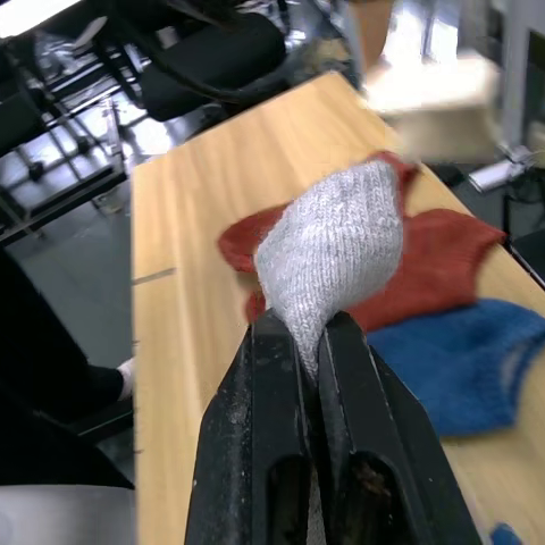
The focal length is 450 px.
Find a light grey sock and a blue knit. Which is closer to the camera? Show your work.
Light grey sock: at (329, 254), depth ≈ 8.8 cm
Blue knit: at (451, 357), depth ≈ 28.0 cm
Compare the depths: 8.8 < 28.0
Answer: light grey sock
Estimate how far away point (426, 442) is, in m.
0.062
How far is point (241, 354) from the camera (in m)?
0.076
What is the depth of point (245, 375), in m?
0.070
